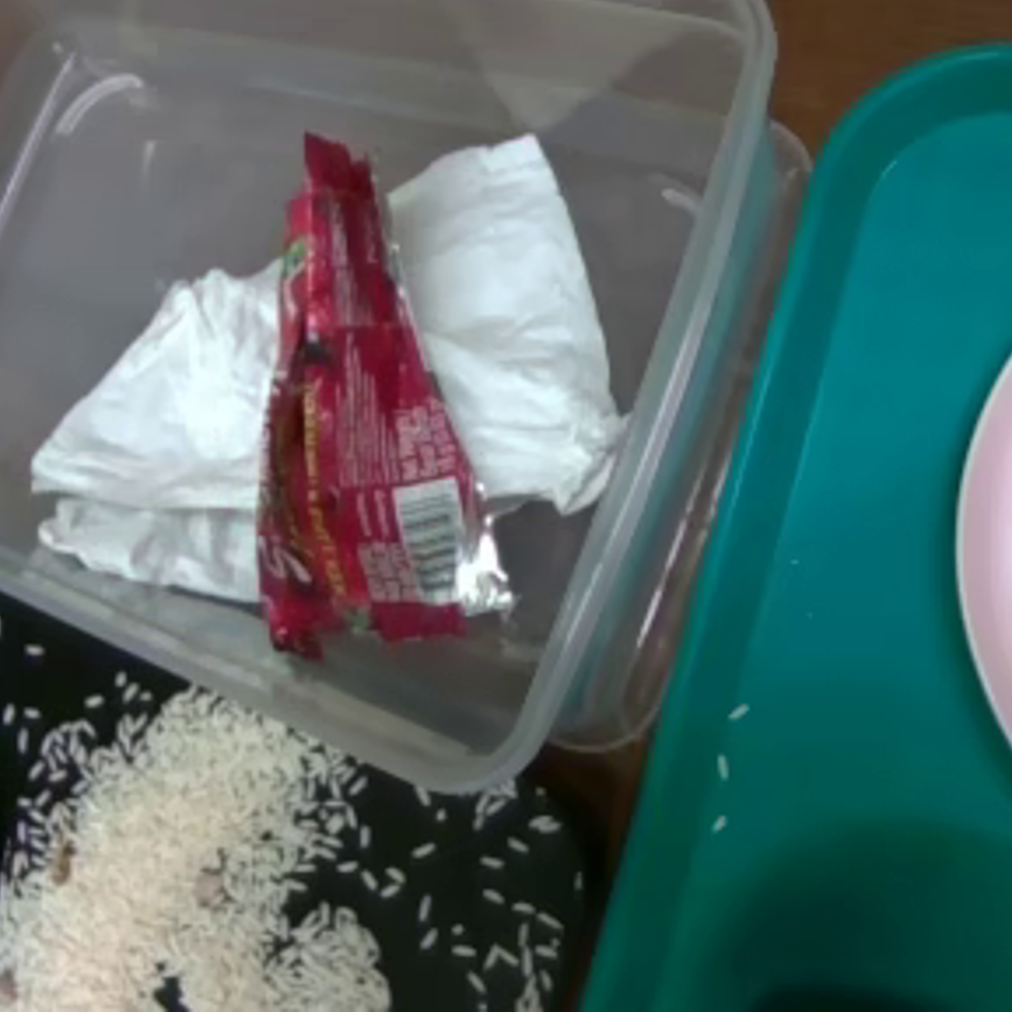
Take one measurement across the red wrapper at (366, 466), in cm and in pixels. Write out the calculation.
True size ≈ 12.6 cm
Opposite edges: (354, 157), (374, 633)
Apparent size = √((374 − 354)² + (633 − 157)²) = 476 px
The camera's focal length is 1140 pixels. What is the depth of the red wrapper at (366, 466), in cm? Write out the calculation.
Depth = focal length × true size / apparent size = 1140 × 12.6 / 476 = 30.2 cm
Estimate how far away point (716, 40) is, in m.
0.264
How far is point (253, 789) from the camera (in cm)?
34.9
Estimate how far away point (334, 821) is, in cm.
33.8
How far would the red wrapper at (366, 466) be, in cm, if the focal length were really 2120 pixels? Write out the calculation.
Depth = focal length × true size / apparent size = 2120 × 12.6 / 476 = 56.1 cm
